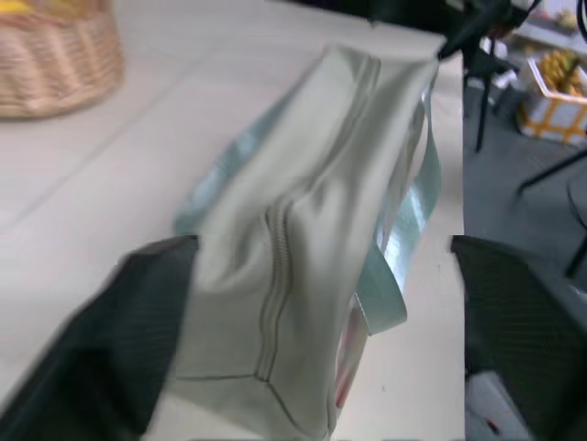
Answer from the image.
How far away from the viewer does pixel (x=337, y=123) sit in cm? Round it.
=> About 20 cm
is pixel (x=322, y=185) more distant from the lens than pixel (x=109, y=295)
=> Yes
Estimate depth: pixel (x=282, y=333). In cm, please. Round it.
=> About 14 cm
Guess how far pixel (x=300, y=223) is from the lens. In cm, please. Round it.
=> About 13 cm
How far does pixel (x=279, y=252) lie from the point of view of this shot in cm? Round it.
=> About 13 cm
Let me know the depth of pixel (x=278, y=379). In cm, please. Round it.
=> About 15 cm
